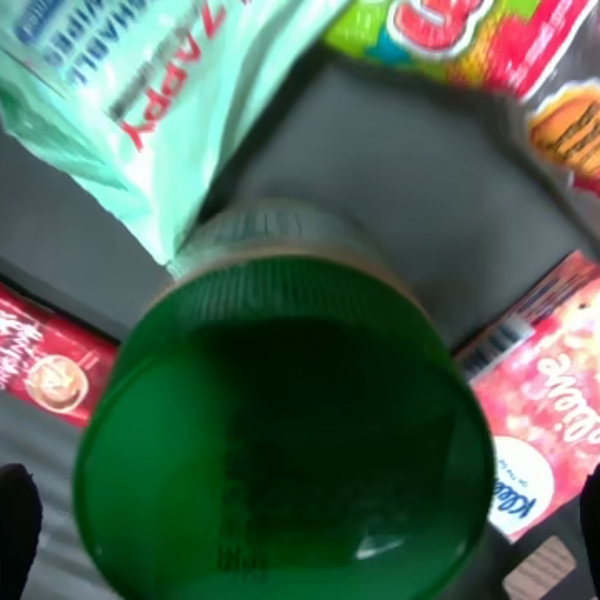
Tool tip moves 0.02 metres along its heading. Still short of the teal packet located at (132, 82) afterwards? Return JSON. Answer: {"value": true}
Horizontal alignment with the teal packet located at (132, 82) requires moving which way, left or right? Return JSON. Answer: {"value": "left"}
